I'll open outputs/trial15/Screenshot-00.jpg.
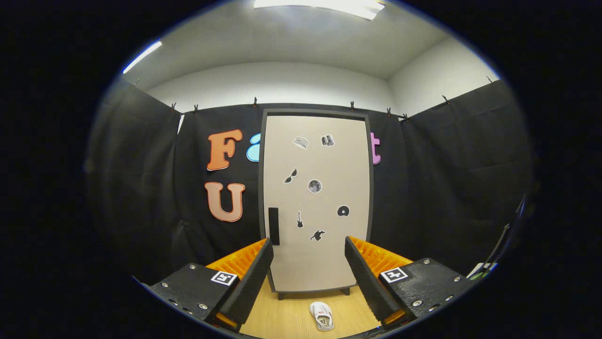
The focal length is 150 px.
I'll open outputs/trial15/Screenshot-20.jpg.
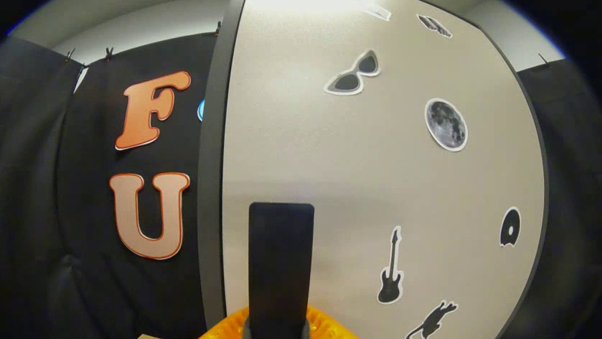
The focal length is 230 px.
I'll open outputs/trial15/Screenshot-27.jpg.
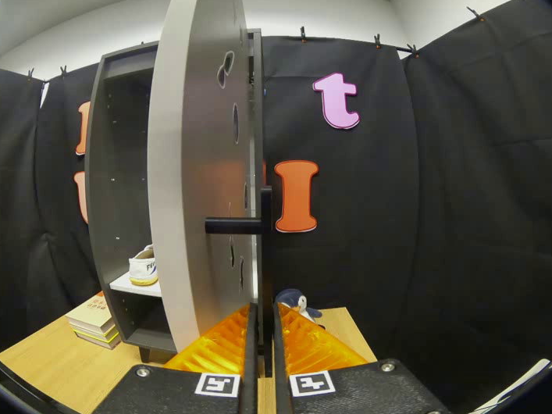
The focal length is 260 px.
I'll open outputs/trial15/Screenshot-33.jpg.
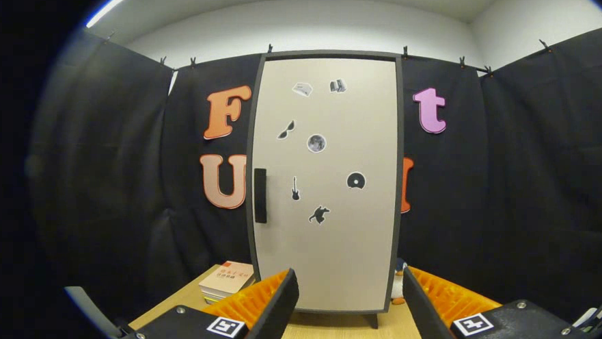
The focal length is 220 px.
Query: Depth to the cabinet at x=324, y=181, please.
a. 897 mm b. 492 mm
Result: b.
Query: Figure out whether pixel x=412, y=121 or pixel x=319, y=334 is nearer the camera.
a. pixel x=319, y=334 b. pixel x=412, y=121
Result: a.
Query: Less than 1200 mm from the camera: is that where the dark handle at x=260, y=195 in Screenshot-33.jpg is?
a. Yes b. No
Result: a.
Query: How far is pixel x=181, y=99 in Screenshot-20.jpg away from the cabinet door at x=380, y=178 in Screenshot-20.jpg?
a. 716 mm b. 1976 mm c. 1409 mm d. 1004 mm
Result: a.
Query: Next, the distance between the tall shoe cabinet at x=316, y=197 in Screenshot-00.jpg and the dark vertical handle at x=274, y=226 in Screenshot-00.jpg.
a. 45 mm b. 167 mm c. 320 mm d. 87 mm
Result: b.
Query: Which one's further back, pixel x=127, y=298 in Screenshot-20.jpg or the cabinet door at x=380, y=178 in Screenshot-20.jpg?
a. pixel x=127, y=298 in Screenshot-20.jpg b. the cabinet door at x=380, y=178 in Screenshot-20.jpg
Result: a.
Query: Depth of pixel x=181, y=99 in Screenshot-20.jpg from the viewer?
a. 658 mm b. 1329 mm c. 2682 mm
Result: a.
